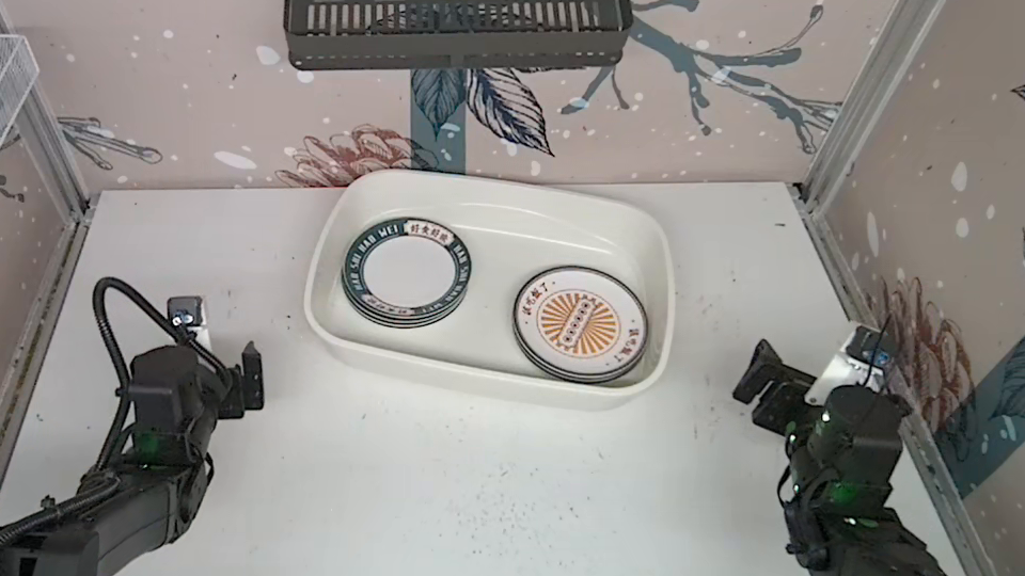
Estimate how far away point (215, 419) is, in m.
0.80
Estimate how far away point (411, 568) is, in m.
0.87
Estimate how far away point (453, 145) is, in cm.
121.5
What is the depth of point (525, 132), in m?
1.20
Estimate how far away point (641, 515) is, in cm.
90.0
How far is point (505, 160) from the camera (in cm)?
123.6
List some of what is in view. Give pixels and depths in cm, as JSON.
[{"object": "green rim plate", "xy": [408, 271], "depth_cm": 110.6}]
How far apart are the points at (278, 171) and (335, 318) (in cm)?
30.2
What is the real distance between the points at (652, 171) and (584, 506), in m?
0.58
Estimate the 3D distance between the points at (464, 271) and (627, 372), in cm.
25.7
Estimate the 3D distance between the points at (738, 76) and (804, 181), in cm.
25.3
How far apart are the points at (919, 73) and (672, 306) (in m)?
0.46
